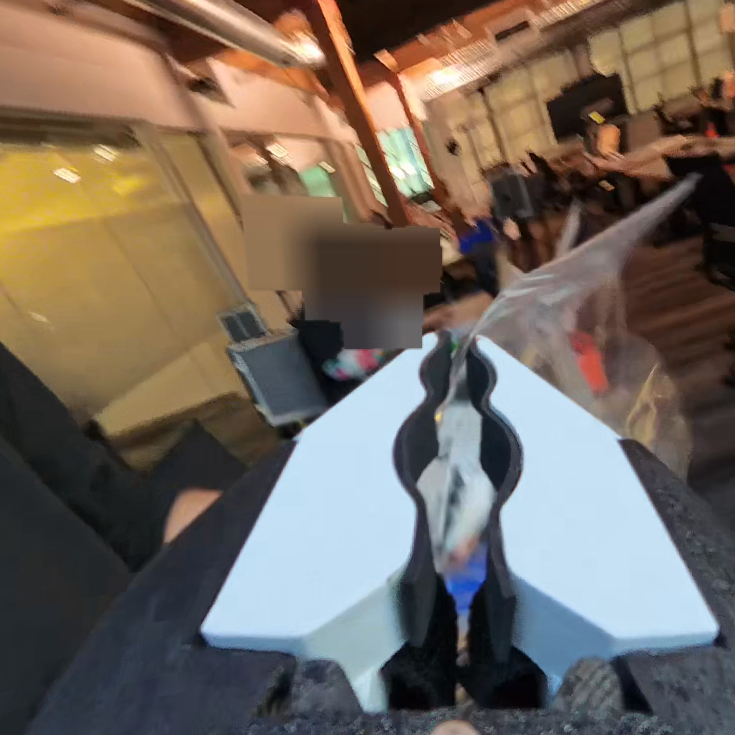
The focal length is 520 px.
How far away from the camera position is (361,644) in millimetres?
68

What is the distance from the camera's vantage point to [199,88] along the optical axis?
5030mm

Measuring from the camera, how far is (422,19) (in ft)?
14.50

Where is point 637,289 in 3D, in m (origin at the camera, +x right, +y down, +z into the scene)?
(2.162, -0.623, 3.883)

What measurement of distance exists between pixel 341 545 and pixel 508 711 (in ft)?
0.11

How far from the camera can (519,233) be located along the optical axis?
3.38 m

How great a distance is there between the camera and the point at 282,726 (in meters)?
0.05

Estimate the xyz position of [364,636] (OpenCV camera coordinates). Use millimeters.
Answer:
(0, 35, 67)

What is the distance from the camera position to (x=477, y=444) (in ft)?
0.66

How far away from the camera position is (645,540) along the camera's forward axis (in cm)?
6.8

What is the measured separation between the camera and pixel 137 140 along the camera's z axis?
13.557 feet

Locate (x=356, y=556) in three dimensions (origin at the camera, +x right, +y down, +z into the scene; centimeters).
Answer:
(-0.1, 2.7, 7.4)

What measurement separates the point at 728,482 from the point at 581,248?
81.33 inches

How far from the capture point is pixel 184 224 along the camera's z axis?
166.24 inches
